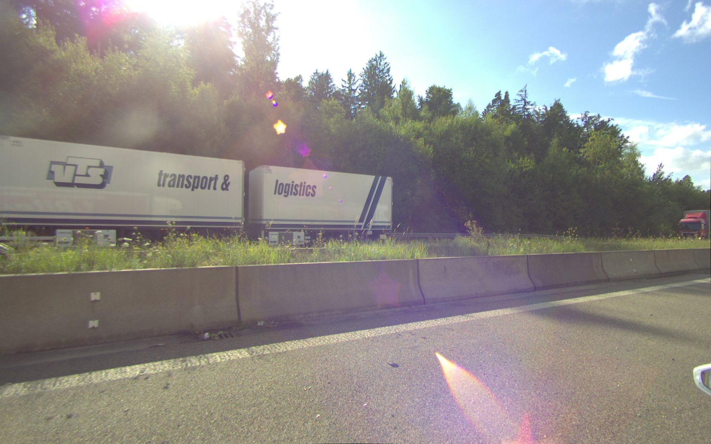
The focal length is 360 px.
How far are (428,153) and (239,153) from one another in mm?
17671

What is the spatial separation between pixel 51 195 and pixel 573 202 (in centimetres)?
5308

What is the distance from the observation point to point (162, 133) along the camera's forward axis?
24426mm

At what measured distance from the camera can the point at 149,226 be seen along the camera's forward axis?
15.0 meters

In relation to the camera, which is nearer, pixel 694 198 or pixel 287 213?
pixel 287 213

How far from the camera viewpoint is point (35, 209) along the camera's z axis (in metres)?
12.9

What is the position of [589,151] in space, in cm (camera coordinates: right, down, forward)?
(3371, -1029, 5305)

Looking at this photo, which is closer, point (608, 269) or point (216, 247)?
point (216, 247)

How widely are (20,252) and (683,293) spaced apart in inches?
482

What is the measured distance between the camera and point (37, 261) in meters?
4.64

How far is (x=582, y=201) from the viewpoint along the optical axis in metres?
50.2

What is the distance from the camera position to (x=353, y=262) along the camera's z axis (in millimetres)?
6572

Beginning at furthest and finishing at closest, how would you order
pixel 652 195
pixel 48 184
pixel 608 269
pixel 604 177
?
pixel 652 195
pixel 604 177
pixel 48 184
pixel 608 269

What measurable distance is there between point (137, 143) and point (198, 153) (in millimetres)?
3657

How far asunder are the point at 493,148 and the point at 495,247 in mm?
31755

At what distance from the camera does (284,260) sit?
6.28 meters

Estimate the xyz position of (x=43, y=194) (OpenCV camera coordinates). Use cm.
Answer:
(-1127, -103, 1306)

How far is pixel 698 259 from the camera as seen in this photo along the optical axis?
48.8 feet

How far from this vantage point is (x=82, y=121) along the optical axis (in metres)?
20.6

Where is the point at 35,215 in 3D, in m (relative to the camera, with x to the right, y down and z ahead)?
(-11.49, -0.30, 12.98)

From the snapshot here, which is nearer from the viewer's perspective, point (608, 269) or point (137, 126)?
point (608, 269)

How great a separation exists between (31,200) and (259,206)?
8076 mm

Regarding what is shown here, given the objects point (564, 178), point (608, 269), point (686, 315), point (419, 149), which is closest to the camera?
point (686, 315)
